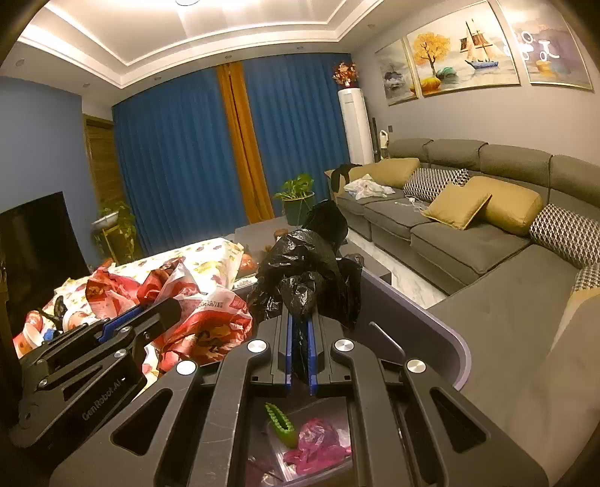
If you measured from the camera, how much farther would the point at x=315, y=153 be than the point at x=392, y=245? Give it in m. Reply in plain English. By about 1.37 meters.
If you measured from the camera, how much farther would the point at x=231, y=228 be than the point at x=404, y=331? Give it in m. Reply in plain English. By about 2.89 meters.
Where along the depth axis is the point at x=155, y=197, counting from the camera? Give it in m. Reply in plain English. Somewhere near 2.70 meters.
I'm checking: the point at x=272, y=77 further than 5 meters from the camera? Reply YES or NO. NO
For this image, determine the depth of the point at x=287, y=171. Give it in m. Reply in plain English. It's roughly 3.04 meters from the lens.
